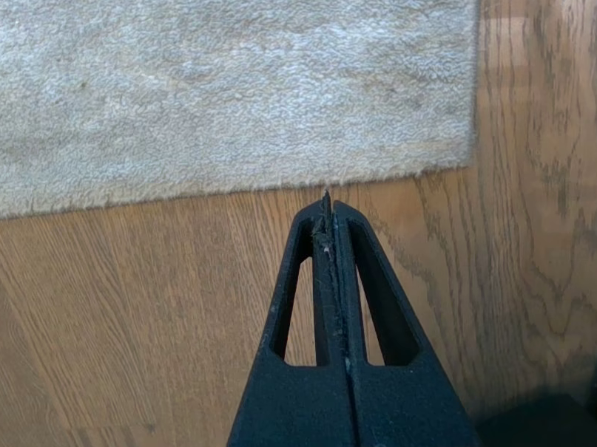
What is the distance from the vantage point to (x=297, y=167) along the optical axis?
0.438 m

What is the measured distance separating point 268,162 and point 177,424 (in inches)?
13.84

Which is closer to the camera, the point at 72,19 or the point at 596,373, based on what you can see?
the point at 72,19

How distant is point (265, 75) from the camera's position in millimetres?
416

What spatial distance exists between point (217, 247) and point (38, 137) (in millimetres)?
196

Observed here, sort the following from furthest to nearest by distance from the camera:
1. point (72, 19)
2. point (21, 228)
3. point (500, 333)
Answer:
1. point (500, 333)
2. point (21, 228)
3. point (72, 19)

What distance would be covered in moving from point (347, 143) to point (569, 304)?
30.1 centimetres

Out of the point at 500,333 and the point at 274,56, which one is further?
the point at 500,333

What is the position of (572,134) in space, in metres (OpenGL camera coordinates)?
(0.249, 0.081, -0.443)

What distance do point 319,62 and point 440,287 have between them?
0.259 metres

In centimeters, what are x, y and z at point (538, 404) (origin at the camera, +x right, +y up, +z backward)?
(27.3, -20.7, -54.0)

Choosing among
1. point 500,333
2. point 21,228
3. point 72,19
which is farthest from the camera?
point 500,333

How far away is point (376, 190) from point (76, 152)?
11.23 inches

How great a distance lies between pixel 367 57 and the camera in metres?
0.404

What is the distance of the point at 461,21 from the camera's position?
398 mm

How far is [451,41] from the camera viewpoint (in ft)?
1.316

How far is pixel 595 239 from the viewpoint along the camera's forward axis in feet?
1.573

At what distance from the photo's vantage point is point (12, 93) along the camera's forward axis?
1.399ft

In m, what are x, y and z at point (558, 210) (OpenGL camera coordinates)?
(0.251, 0.012, -0.469)

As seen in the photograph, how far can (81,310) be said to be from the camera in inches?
20.45

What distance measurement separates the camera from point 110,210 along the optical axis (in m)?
0.474

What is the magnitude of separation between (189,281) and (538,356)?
39.4 centimetres

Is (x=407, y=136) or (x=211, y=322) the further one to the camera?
(x=211, y=322)
